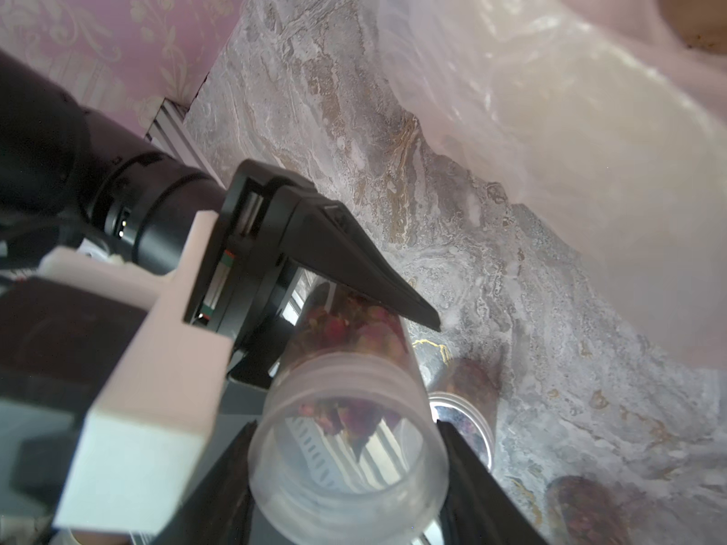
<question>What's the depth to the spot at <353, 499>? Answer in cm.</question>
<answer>8.4 cm</answer>
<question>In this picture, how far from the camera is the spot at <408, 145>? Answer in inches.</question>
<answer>14.2 in</answer>
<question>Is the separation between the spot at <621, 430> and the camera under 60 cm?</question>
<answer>yes</answer>
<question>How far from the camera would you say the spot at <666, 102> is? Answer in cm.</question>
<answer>6.7 cm</answer>
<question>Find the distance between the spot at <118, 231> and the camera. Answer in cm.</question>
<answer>13.7 cm</answer>
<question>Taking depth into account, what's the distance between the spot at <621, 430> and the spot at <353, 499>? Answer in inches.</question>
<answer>12.4 in</answer>
